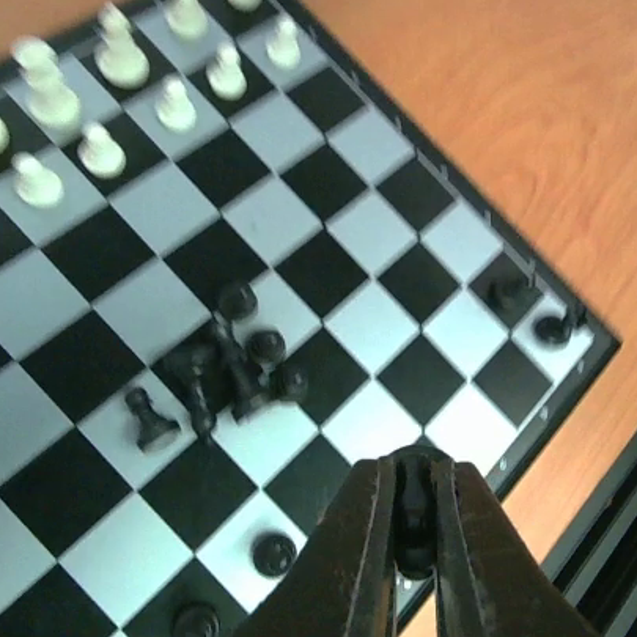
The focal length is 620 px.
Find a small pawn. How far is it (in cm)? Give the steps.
Pixel: (38, 187)
Edge pixels: (13, 166), (59, 202)
Size in the image = √((59 − 13)² + (202 − 166)²) = 58 px
True size ≈ 2.2 cm
Depth = focal length × true size ÷ size in the image = 620 × 2.2 ÷ 58 = 23.5 cm
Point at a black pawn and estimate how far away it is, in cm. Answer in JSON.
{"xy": [158, 430], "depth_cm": 21.8}
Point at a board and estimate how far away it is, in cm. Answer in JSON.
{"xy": [63, 540], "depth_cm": 20.9}
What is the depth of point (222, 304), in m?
0.25
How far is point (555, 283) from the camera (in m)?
0.31
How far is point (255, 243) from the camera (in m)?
0.26
